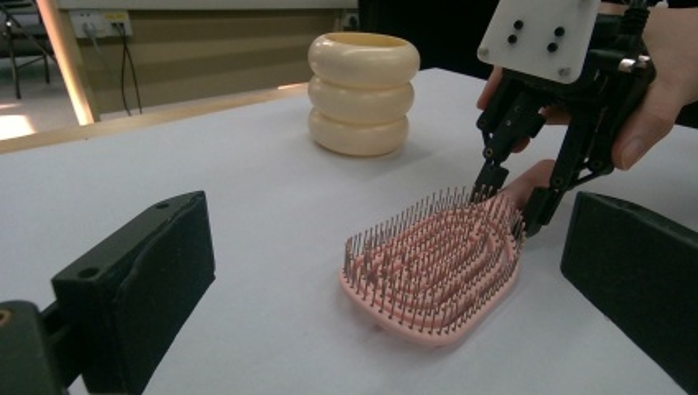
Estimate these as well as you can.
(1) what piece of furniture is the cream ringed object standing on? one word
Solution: table
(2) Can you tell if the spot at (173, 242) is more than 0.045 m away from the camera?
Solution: yes
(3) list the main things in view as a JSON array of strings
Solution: ["hairbrush", "cream ringed container", "table", "black gripper", "hand", "power outlet", "cables"]
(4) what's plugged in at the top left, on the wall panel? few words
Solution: cables in a power outlet
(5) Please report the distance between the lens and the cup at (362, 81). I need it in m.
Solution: ~0.302 m
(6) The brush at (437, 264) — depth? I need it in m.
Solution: ~0.205 m
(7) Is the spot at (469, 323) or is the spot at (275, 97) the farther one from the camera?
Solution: the spot at (275, 97)
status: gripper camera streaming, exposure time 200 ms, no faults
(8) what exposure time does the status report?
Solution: 200 ms
